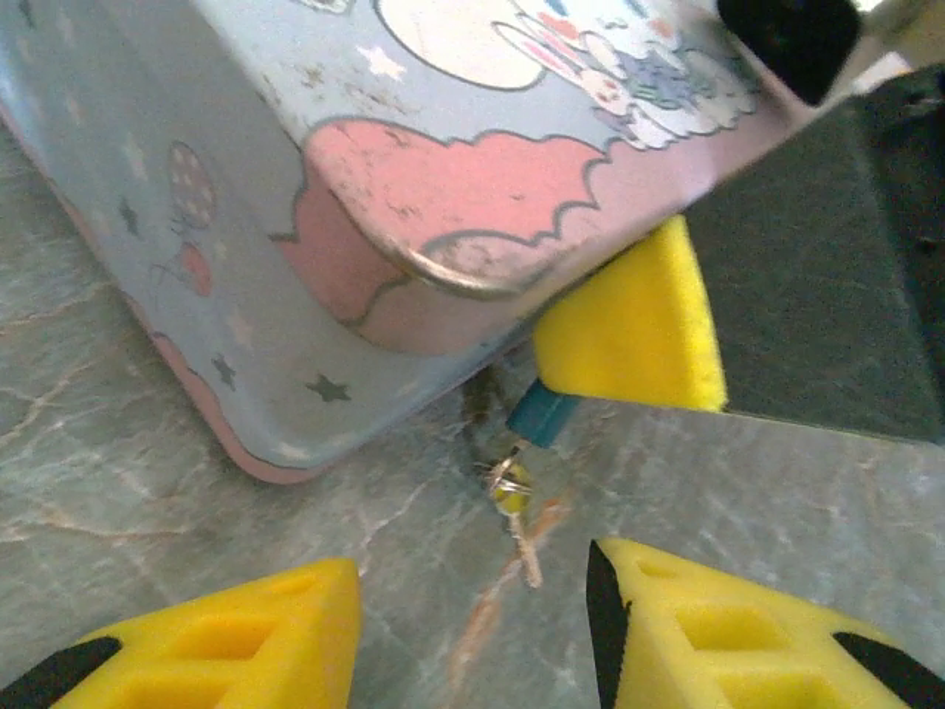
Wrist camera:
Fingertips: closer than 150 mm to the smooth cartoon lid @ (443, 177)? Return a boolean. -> True
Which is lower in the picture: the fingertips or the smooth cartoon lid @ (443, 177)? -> The fingertips
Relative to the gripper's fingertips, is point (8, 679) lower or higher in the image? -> Lower
